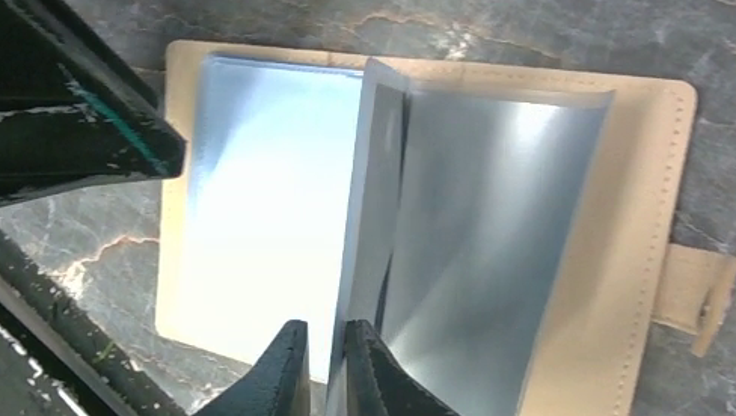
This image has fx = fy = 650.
At what distance from the camera does the holder near (x=634, y=243) appear? I need it in centimetres.
17.6 cm
Between pixel (x=631, y=127) and pixel (x=290, y=180), how far is it? I need it in centimetres.
9.6 cm
Depth to pixel (x=534, y=413), please. I need it in centimetres.
19.0 cm
How far is the holder near (x=634, y=243) to pixel (x=534, y=413)? I need it in centimetres.
5.7 cm
Need depth of pixel (x=130, y=287) from the camera. I need it in centimetres.
23.9 cm
Pixel (x=659, y=362) to pixel (x=644, y=258), how far? I need it in centimetres.
2.9 cm
Kindly provide the distance between pixel (x=67, y=386) and pixel (x=130, y=287). I need it in centimetres.
5.7 cm
